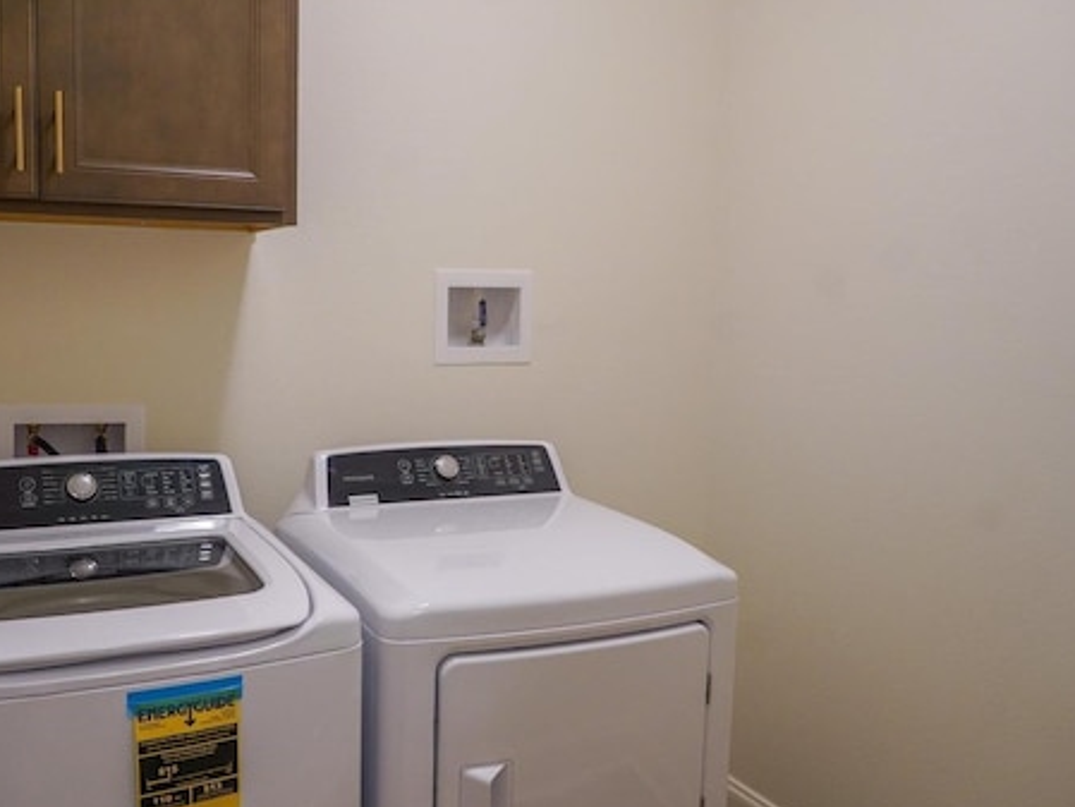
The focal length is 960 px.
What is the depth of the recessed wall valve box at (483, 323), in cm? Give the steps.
Opposite edges: (436, 317), (531, 317)
Actual size ≈ 21.5 cm
Size in the image = 531 - 436 = 95 px
Distance = focal length × actual size / size in the image = 960 × 21.5 / 95 = 217.3 cm
